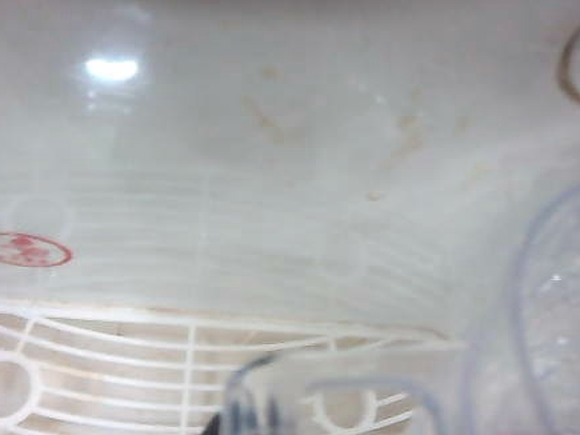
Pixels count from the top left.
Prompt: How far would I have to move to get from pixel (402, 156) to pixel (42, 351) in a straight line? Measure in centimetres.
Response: 15.1 centimetres

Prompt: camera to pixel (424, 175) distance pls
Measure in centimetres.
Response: 12.8 centimetres

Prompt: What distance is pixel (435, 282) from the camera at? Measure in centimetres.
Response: 18.9 centimetres

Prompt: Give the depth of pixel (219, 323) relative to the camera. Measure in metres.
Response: 0.227 metres

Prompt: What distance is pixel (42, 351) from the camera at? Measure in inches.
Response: 8.3 inches

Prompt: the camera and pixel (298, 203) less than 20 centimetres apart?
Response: yes

